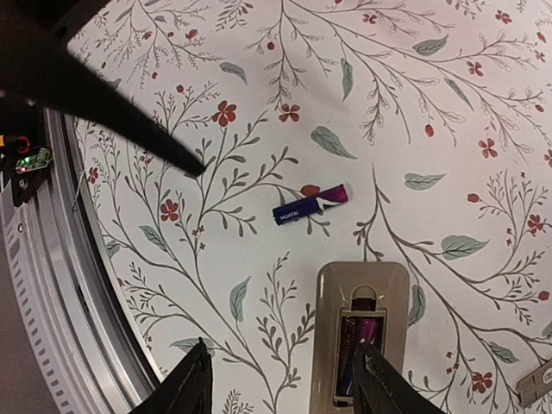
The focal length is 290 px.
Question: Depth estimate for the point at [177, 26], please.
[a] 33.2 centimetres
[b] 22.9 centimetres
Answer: [b]

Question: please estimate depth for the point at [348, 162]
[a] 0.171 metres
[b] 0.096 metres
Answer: [a]

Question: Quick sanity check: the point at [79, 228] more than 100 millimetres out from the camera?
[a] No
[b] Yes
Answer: [b]

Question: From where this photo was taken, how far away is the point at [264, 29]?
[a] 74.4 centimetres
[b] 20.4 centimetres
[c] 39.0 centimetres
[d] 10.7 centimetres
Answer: [b]

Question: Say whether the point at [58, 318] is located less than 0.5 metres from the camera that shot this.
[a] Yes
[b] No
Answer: [a]

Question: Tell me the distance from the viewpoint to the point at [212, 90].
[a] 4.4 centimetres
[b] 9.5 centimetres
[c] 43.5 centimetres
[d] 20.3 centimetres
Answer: [d]

